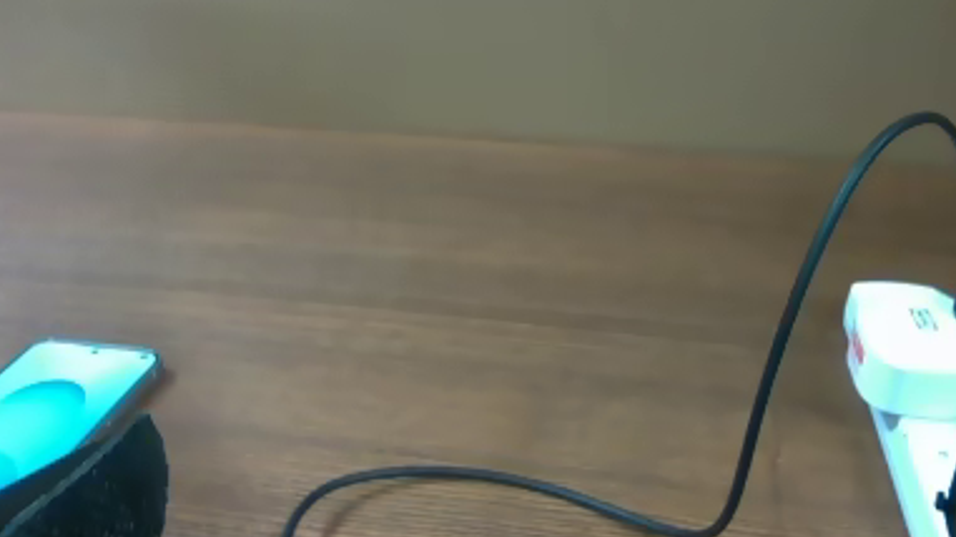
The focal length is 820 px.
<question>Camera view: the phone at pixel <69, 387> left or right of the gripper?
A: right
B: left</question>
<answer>B</answer>
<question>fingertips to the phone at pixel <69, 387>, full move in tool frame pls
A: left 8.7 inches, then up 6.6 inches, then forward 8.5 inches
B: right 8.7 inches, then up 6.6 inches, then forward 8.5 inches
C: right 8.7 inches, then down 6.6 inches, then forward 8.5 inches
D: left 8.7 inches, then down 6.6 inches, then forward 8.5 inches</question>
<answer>D</answer>
